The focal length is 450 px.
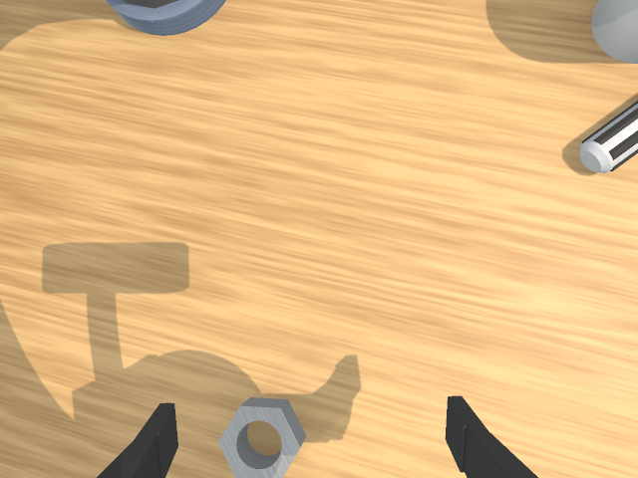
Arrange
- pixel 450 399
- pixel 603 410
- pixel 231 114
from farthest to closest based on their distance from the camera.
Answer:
pixel 231 114, pixel 603 410, pixel 450 399

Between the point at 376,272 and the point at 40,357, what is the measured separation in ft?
0.701

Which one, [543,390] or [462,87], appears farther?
[462,87]

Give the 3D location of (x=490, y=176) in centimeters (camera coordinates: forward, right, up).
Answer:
(26.1, 9.8, 3.6)

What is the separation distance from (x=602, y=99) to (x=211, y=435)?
0.295 metres

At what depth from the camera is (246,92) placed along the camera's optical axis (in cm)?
28.6

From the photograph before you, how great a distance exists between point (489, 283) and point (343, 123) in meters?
0.126

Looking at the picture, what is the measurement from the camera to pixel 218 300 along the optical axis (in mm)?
272

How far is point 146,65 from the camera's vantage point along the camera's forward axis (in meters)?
0.297

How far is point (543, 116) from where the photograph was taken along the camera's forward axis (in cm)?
26.1

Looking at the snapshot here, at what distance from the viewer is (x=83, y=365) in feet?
0.912

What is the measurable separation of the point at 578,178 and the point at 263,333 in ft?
0.653

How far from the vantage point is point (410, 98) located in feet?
0.892

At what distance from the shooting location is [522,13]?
0.269m

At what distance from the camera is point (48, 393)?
279 mm

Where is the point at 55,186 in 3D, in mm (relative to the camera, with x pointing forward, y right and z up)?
(295, -171, 34)

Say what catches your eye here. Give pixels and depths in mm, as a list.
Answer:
- nut [244, 451]: 248 mm
